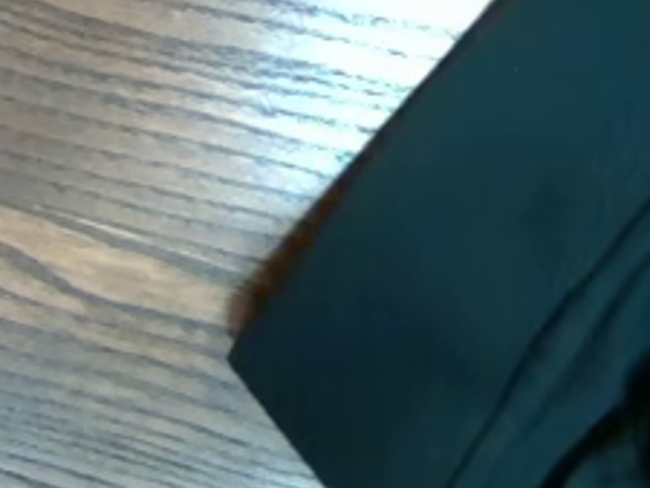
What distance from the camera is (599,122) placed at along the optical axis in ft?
0.65

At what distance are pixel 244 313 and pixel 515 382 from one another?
6.0cm

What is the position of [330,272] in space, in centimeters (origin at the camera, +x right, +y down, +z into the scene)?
(0.2, 0.6, 19.6)

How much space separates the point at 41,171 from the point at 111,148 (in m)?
0.01

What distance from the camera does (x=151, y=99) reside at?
7.68 inches

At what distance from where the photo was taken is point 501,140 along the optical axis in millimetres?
198

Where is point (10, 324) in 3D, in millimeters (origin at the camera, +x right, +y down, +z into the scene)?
(-65, 17, 200)

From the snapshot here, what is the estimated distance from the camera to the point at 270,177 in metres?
0.20

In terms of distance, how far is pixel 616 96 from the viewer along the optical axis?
7.76 inches

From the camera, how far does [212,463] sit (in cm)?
21.0

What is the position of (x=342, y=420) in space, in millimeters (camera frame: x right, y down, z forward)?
(4, 38, 198)

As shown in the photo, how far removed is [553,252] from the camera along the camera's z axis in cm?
20.0

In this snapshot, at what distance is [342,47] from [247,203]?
38 mm

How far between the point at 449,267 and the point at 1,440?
0.336ft

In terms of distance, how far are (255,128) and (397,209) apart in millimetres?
34

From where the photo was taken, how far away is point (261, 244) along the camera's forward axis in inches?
7.97

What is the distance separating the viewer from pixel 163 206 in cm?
19.9

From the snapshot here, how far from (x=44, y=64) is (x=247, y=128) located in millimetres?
41
